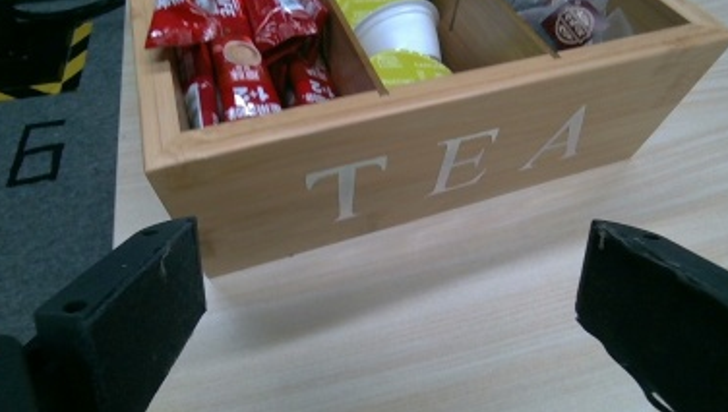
farther item, the point at [562, 225] vs the point at [318, 223] = point at [562, 225]
the point at [608, 115] camera depth (inches) = 7.5
the point at [701, 37] camera range (inches) = 6.8
